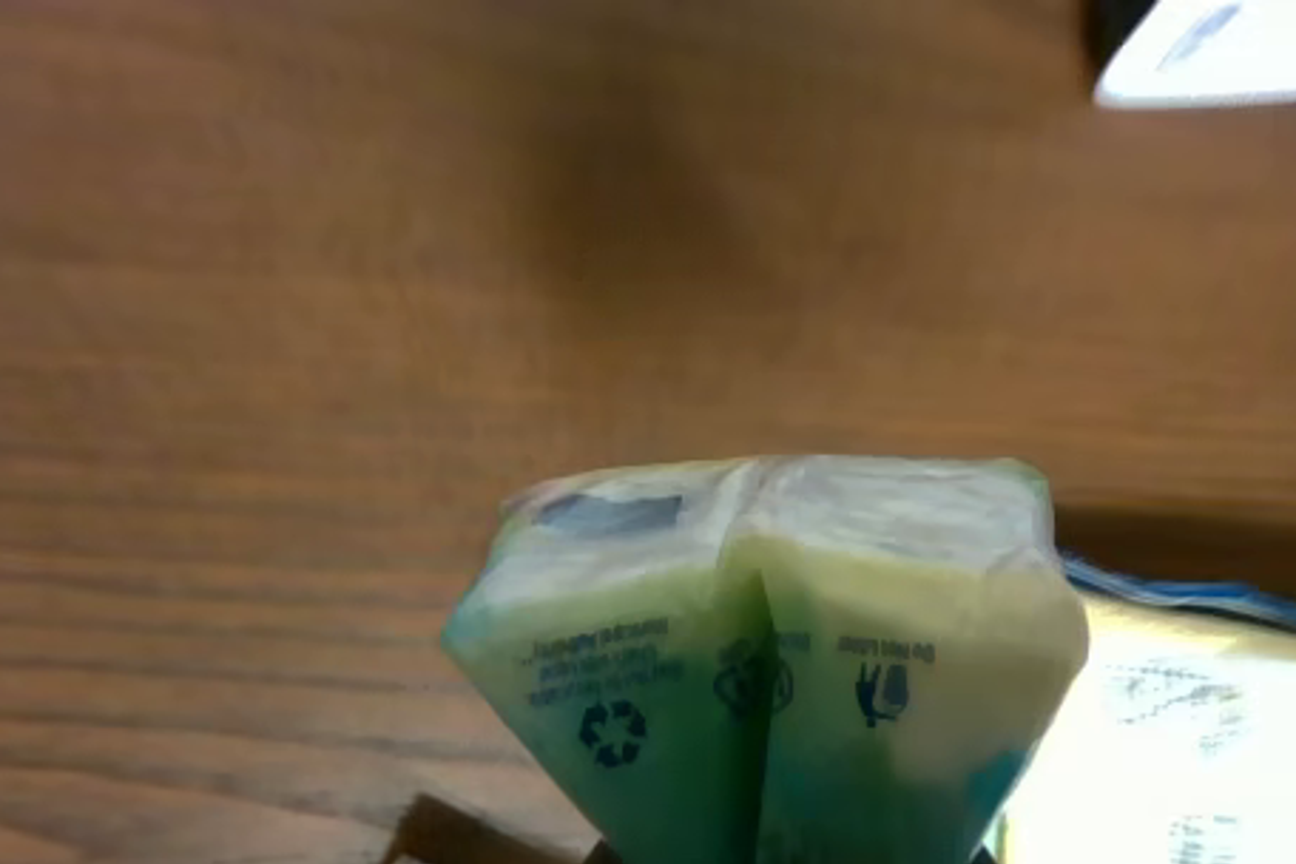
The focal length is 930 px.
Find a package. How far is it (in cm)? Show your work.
Location: (788, 626)
Opposite edges: (524, 738), (1035, 738)
Apparent size = 1035 − 524 = 511 px
True size ≈ 3.8 cm
Depth = focal length × true size / apparent size = 930 × 3.8 / 511 = 6.9 cm
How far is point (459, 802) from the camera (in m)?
0.234
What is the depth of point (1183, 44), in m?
0.223
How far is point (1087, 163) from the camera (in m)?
0.260
